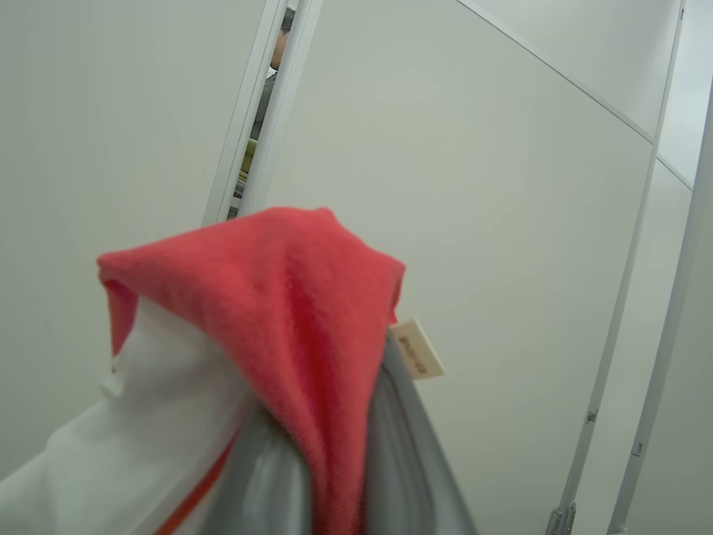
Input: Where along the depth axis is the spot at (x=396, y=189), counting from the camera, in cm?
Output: 64 centimeters
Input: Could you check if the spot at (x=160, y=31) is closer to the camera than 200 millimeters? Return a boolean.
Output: false
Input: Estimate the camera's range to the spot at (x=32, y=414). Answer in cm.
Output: 43 centimeters
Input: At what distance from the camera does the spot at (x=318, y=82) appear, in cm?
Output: 55 centimeters
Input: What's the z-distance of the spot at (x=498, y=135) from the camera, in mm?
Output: 742 millimeters
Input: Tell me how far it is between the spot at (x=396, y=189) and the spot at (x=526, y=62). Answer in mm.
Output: 421 millimeters
